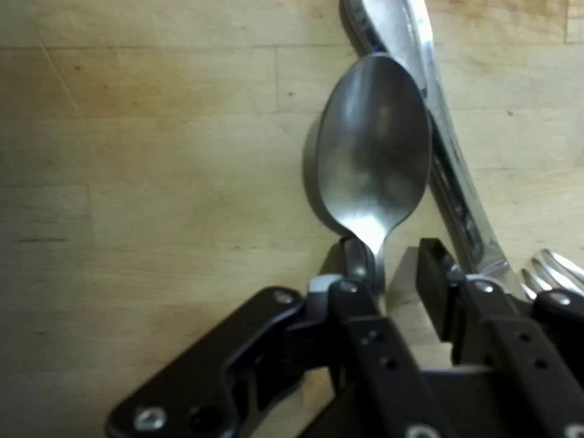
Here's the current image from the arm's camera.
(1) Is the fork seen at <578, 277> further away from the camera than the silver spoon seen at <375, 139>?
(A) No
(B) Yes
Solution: B
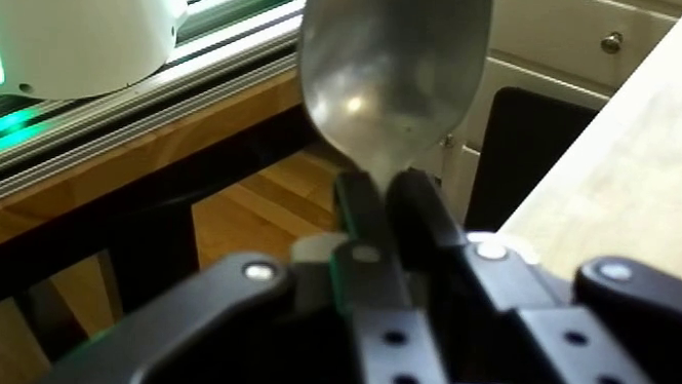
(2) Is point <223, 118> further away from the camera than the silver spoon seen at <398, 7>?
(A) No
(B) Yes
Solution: B
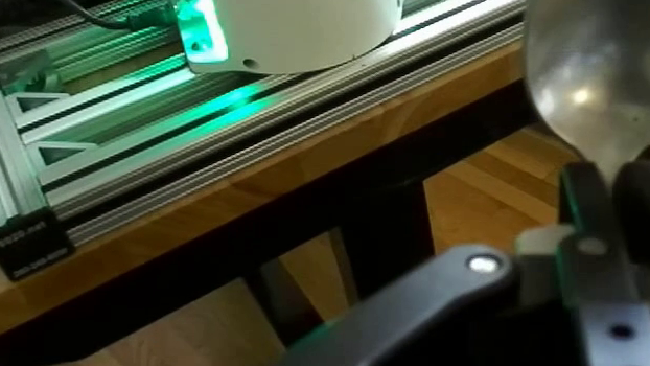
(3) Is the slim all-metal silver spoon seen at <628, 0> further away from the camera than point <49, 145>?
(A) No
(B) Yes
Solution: A
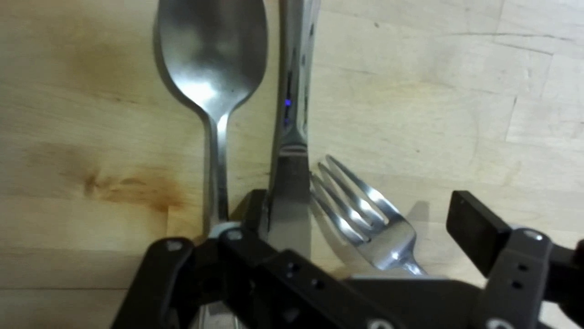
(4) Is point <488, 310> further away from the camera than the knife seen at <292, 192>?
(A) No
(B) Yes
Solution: A
